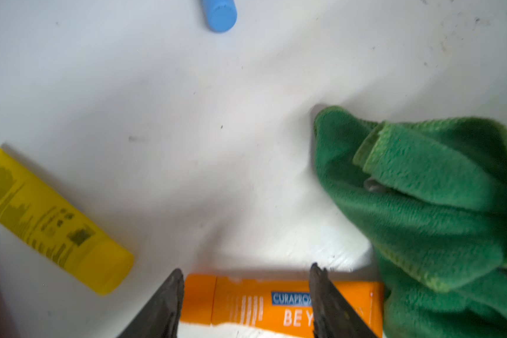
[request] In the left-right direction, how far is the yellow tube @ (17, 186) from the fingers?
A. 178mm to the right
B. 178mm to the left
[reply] B
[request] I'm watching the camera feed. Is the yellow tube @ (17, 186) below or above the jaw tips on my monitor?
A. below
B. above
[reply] B
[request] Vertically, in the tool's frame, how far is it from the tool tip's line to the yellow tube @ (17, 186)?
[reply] 4mm up
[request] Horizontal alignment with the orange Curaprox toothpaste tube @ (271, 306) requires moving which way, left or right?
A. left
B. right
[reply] B
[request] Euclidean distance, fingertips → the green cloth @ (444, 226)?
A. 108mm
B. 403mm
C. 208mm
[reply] A
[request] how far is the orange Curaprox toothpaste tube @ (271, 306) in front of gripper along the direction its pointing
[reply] 23mm
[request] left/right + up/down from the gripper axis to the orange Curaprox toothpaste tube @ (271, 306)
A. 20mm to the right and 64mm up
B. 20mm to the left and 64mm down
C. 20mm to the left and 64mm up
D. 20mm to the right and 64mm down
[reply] D
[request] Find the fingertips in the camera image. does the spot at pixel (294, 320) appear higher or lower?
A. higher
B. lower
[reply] B
